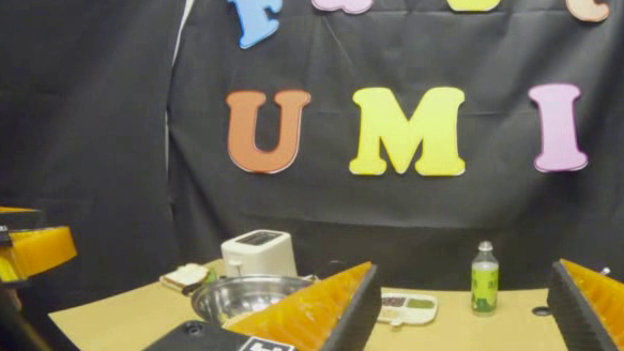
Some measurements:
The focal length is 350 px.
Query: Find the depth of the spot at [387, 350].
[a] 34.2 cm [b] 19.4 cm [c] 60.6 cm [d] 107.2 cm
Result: c
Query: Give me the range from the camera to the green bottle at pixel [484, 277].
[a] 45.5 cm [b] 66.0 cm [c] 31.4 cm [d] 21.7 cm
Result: b
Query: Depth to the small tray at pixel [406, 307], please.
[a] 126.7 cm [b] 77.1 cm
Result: b
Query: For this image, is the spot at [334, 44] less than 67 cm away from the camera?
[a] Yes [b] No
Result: b
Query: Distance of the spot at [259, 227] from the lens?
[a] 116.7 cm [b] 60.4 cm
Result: a
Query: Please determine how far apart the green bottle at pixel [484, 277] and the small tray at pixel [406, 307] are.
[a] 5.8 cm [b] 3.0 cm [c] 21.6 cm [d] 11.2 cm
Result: c
